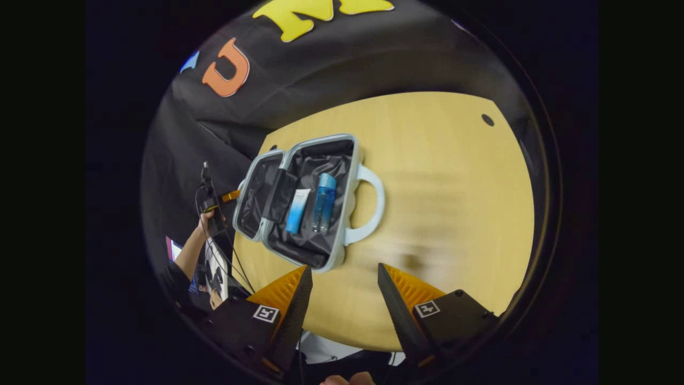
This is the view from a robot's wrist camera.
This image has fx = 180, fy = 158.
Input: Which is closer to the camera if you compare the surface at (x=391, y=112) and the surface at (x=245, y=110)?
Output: the surface at (x=391, y=112)
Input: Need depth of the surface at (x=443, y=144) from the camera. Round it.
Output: 34 centimetres
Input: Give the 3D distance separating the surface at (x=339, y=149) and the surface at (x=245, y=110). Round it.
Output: 54 centimetres
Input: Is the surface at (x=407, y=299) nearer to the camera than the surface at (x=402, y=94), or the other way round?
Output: the surface at (x=407, y=299)
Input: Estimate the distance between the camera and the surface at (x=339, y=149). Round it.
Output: 40 centimetres
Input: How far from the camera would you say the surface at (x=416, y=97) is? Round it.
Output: 42 centimetres
